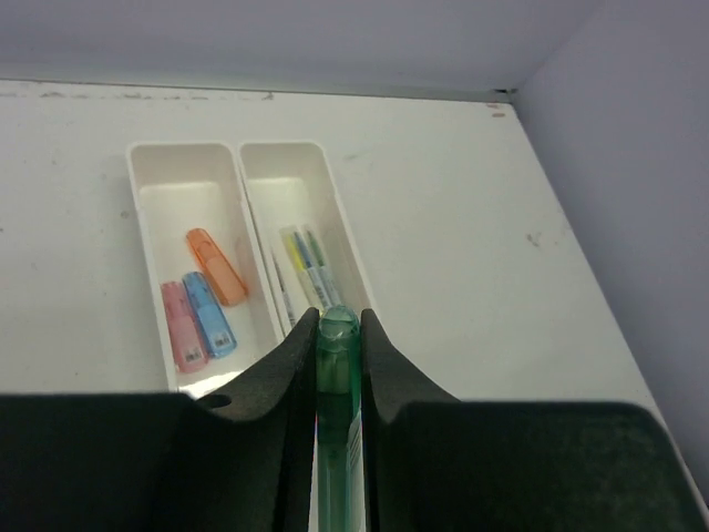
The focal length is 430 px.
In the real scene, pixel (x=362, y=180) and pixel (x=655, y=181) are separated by forty-three centimetres, point to point.
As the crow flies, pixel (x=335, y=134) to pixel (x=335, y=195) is fifteen centimetres.
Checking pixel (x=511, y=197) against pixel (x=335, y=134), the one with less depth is pixel (x=335, y=134).
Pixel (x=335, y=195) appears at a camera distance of forty-six centimetres.
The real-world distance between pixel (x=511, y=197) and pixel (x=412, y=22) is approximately twenty-nine centimetres.
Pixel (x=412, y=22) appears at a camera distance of fifty-seven centimetres.
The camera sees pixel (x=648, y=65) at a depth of sixty-one centimetres.
